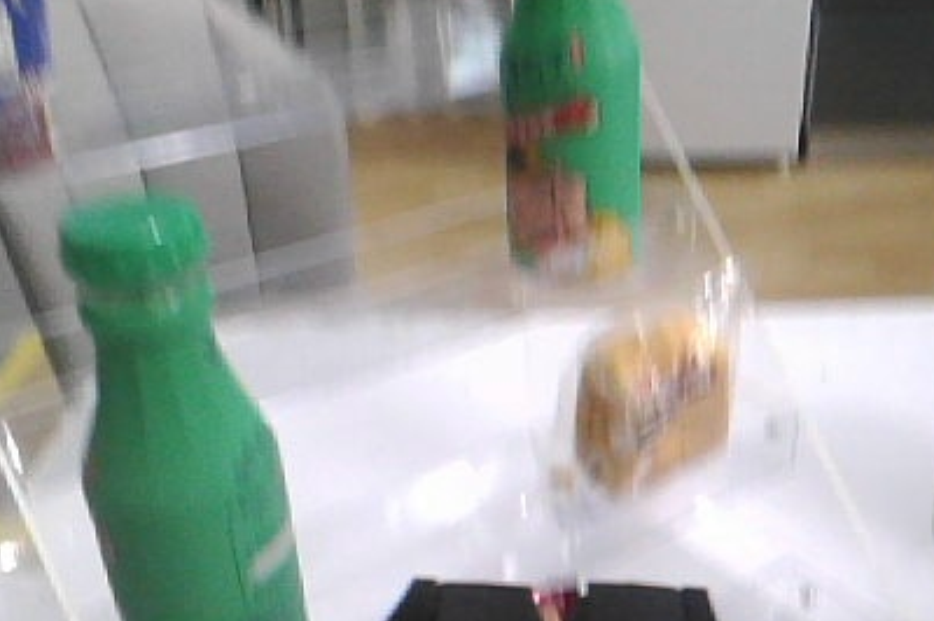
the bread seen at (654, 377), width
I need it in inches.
3.0

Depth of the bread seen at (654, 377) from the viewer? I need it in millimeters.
515

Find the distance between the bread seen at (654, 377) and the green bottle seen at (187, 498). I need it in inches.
8.6

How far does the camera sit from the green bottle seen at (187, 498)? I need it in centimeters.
37.7

